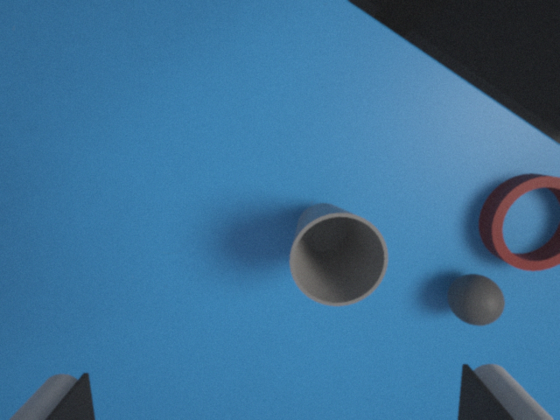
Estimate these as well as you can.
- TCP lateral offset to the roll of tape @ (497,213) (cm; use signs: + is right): 21.6
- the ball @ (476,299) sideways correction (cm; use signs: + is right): 19.2
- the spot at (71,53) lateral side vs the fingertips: left
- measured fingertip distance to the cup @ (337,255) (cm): 26.4
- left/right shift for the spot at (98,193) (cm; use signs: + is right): -18.2
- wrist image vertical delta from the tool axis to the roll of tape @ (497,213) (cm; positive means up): 0.2
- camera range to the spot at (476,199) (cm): 37.2
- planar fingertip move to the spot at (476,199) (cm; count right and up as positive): [20.7, 1.2]
